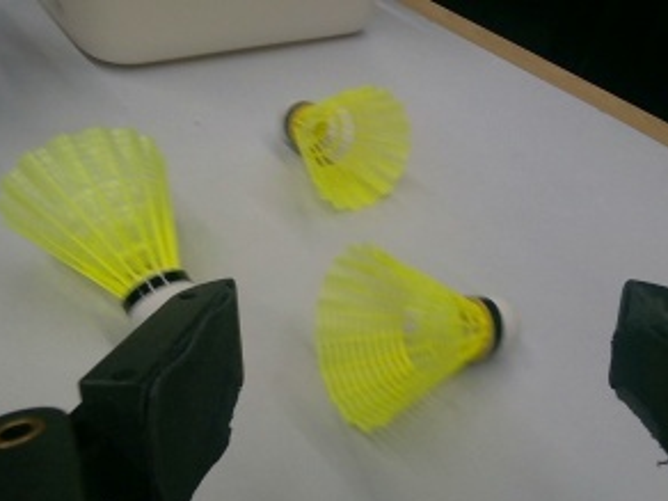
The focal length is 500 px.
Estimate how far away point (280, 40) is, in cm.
38.8
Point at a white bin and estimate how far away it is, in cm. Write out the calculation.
Location: (207, 24)
Opposite edges: (65, 33), (355, 33)
Size in pixels = 355 - 65 = 290 px
True size ≈ 21.7 cm
Distance from the camera = focal length · true size / size in pixels = 500 · 21.7 / 290 = 37.4 cm
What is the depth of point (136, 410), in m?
0.061
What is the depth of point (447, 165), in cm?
32.0
